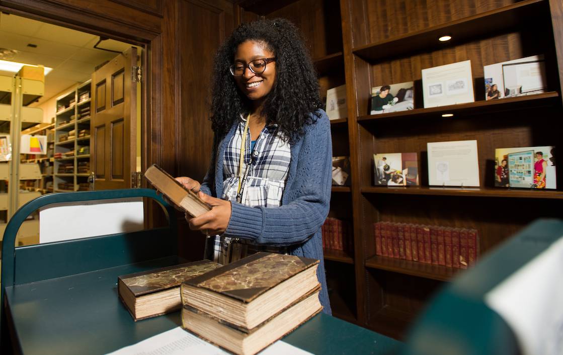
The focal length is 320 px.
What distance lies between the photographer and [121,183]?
276 cm

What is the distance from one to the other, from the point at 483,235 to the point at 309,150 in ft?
5.39

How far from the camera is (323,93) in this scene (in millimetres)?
2688

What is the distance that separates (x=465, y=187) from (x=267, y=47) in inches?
59.3

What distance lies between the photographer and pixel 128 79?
8.86ft

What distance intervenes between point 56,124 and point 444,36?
275 inches

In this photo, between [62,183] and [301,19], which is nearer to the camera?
[301,19]

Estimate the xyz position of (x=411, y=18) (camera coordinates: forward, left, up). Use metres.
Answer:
(2.24, -0.92, 1.13)

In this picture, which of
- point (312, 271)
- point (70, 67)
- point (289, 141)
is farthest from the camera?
point (70, 67)

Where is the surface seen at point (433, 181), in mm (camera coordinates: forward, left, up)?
(2029, -979, -24)

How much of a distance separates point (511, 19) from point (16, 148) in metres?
5.67

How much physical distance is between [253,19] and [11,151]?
3868mm

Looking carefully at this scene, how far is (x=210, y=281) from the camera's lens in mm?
520

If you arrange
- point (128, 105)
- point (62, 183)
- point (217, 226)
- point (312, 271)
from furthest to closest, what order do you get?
point (62, 183) → point (128, 105) → point (217, 226) → point (312, 271)

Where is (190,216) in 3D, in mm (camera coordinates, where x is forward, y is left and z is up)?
(695, 199, -86)

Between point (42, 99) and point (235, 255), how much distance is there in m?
8.37

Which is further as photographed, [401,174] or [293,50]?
[401,174]

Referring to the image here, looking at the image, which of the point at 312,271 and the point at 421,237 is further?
the point at 421,237

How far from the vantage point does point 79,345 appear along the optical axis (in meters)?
0.54

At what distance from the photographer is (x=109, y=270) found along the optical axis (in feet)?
3.36

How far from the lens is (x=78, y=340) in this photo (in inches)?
21.9

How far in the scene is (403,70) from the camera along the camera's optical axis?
2.29 metres

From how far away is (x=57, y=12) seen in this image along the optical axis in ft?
6.63
